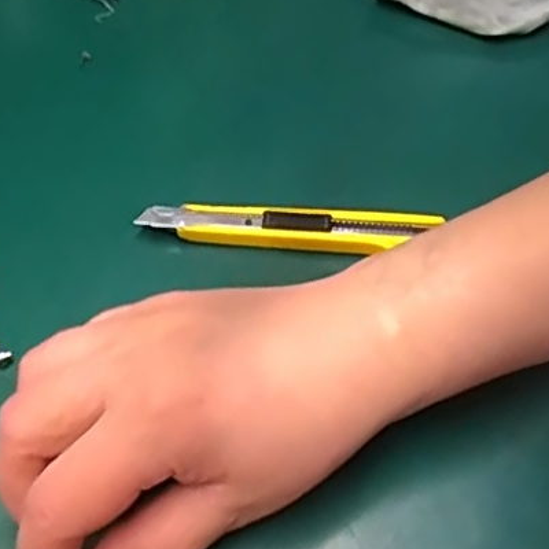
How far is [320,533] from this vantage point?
266 mm

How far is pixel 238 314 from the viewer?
0.803 feet

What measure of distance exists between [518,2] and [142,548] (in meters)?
0.344

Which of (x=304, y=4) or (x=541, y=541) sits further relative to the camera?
(x=304, y=4)

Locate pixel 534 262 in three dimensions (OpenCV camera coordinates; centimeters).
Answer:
(8.7, -0.4, 26.1)

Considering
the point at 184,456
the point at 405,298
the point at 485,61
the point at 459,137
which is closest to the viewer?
the point at 184,456

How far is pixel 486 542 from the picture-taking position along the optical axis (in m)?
0.264

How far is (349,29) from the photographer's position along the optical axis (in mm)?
541

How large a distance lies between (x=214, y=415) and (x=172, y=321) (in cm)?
3.5

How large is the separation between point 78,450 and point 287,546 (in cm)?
8.2

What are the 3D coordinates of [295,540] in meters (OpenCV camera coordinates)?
(0.007, 0.086, 0.267)

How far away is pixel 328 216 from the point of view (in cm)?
33.2

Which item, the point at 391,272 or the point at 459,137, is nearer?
the point at 391,272

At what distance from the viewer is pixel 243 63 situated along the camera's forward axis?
614 millimetres

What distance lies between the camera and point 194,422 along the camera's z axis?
0.729 feet

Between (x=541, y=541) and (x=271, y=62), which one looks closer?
(x=541, y=541)

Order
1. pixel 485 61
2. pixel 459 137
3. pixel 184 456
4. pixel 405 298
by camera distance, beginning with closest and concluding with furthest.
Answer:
pixel 184 456 → pixel 405 298 → pixel 485 61 → pixel 459 137

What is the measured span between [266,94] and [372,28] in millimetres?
120

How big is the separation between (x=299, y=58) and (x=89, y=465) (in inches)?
16.74

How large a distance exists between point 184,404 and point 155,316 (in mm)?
36

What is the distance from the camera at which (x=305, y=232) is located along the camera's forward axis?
32.8cm

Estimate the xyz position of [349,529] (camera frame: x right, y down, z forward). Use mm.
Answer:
(24, 83, 266)

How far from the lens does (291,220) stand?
33.2 centimetres
